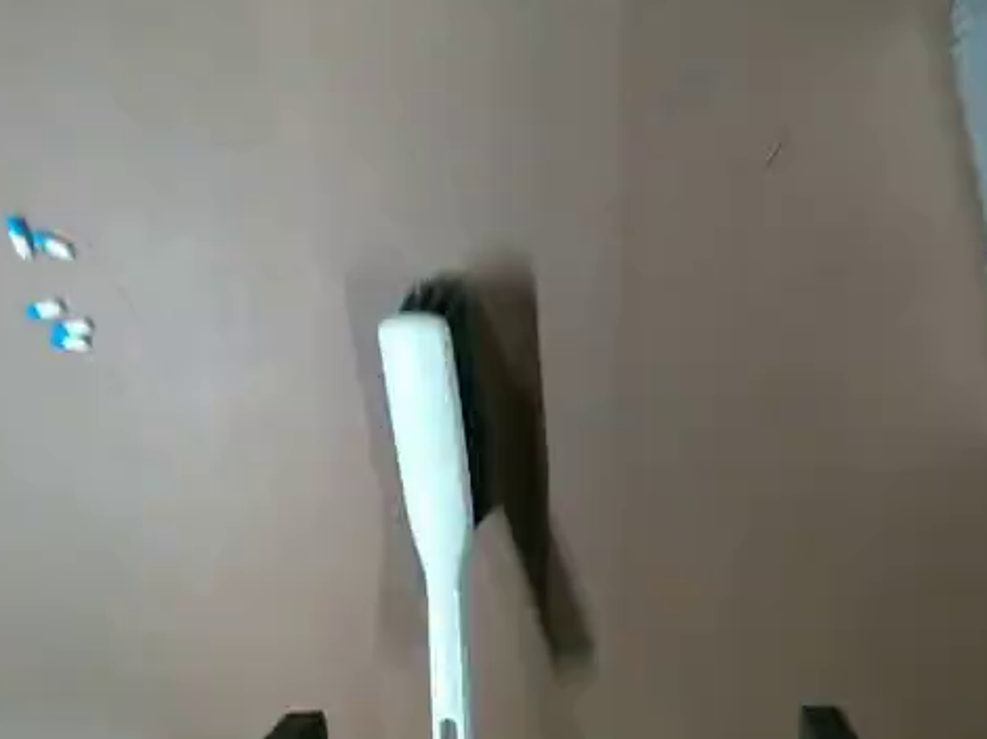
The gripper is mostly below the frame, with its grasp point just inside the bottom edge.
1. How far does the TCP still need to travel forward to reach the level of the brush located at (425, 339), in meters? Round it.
About 0.27 meters along the axis.
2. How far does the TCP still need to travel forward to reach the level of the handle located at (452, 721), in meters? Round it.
About 0.30 meters along the axis.
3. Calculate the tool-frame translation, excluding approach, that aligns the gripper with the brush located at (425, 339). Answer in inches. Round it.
Move 4 inches left and 3 inches up.
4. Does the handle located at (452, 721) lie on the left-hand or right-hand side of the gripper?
Should be left.
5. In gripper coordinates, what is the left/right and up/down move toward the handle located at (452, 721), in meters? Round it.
Move 0.09 meters left and 0.15 meters down.
